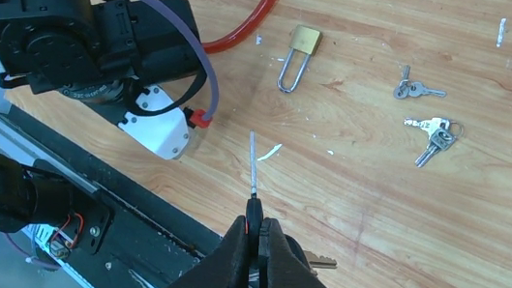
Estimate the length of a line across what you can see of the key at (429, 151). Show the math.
Physical size: about 4.2 cm
Edges: (416, 165), (449, 132)
Size in pixels = sqrt((449 - 416)^2 + (165 - 132)^2) = 47 px
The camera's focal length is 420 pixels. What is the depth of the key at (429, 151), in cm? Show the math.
Depth = focal length * physical size / size in pixels = 420 * 4.2 / 47 = 37.5 cm
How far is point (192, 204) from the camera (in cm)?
50.6
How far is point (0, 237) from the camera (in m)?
0.69
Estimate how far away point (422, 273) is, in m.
0.37
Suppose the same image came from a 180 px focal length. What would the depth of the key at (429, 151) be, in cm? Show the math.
Depth = focal length * physical size / size in pixels = 180 * 4.2 / 47 = 16.1 cm
